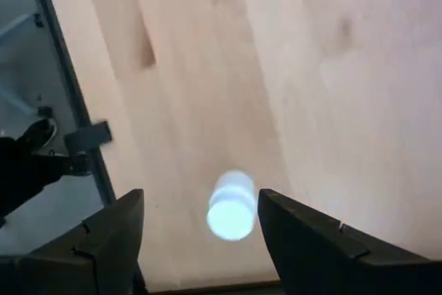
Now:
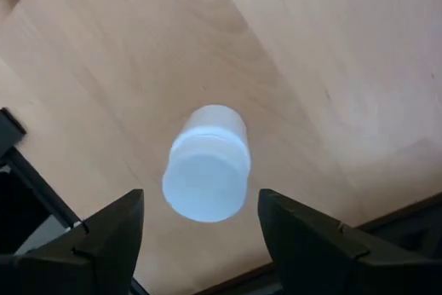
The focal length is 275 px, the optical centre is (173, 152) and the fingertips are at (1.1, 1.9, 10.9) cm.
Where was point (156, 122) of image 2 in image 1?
[202, 169]
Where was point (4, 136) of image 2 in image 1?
[96, 138]
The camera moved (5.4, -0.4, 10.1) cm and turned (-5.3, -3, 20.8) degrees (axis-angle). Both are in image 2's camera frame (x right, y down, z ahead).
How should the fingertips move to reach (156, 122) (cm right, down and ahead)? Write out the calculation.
Match in image 1: (202, 169)
Lens distortion: small
Corrected for the turn = (202, 169) rotated by (5.3, 3, -20.8) degrees = (216, 130)
Shift in x = 216 − 156 = 60 px
Pixels from centre = 216 − 173 = 43 px
Depth = (focal length × move right − pixels from centre × move ahead) / shift = (275 × 5.4 − 43 × 10.1) / 60 = (1485 − 434.3) / 60 = 1050.7 / 60 = 17.5 cm
Right of the camera = (x − centre x) × depth / focal length = (156 − 173) × 17.5 / 275 = -1.1 cm
Down from the camera = (y − centre y) × depth / focal length = (122 − 152) × 17.5 / 275 = -1.9 cm
From the fingertips = (right, down, depth) − fingertips = (-1.1, -1.9, 17.5) − (1.1, 1.9, 10.9) = (-2.2, -3.8, 6.6) cm
Would closing now pinch that exact spot? no
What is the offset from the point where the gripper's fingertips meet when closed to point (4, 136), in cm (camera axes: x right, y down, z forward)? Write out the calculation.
Match in image 1: (96, 138)
Lens distortion: small
Corrected for the turn = (96, 138) rotated by (5.3, 3, -20.8) degrees = (106, 139)
Shift in x = 106 − 4 = 102 px
Pixels from centre = 106 − 173 = -67 px
Depth = (focal length × move right − pixels from centre × move ahead) / shift = (275 × 5.4 − (-67) × 10.1) / 102 = (1485 − (-676.7)) / 102 = 2161.7 / 102 = 21.2 cm
Right of the camera ≈ -13.2 cm
Down from the camera ≈ -1.2 cm
From the fingertips = (right, down, depth) − fingertips = (-13.2, -1.2, 21.2) − (1.1, 1.9, 10.9) = (-14.3, -3.1, 10.3) cm
Would closing now pinch that exact spot? no
